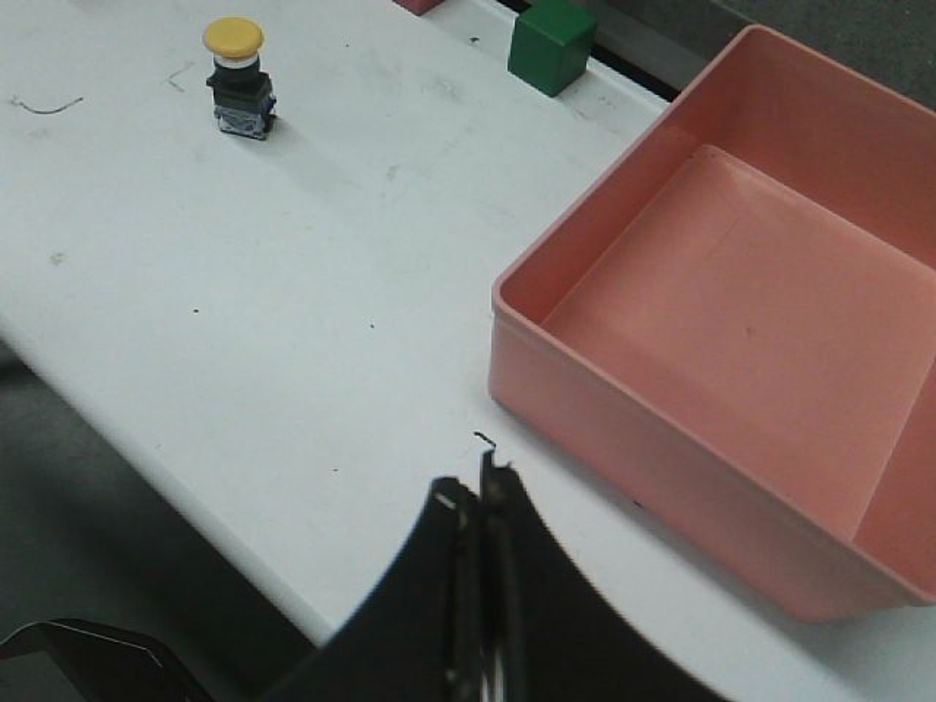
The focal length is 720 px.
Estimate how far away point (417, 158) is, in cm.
53.9
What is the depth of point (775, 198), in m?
0.55
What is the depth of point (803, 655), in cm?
37.6
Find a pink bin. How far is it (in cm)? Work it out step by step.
Pixel: (717, 329)
Edges: (712, 63), (712, 555)
Size in the image = 555 - 63 = 492 px
Real size ≈ 30.6 cm
Distance from the camera = focal length * real size / size in the image = 720 * 30.6 / 492 = 44.8 cm
